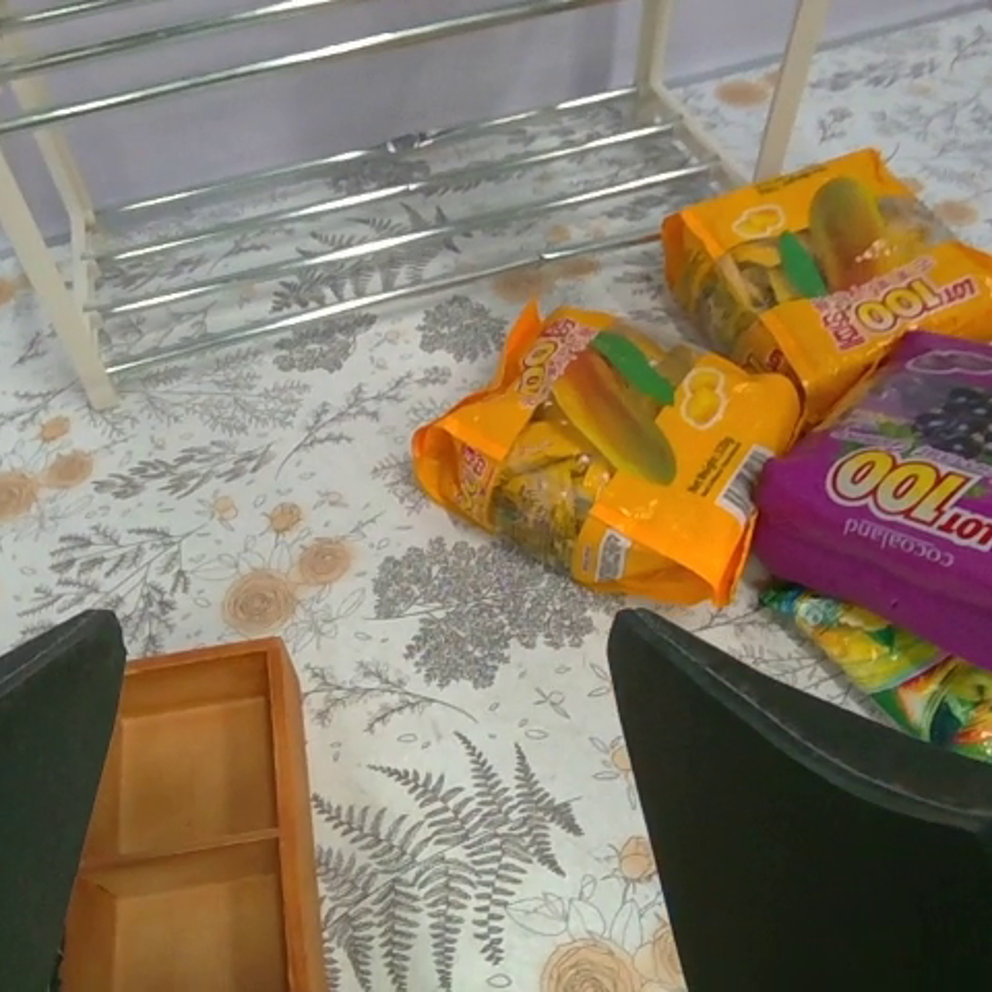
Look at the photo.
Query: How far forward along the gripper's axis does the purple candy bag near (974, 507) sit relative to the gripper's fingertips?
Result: Roughly 0.140 meters
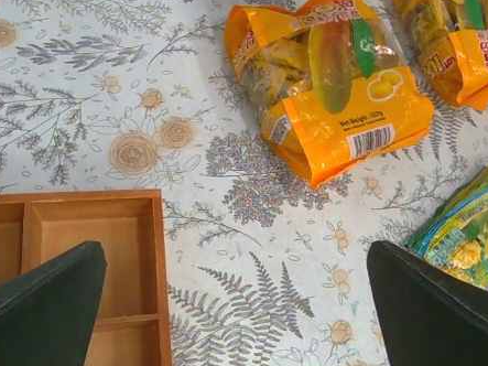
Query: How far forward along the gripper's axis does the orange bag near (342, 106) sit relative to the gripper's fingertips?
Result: Roughly 0.212 meters
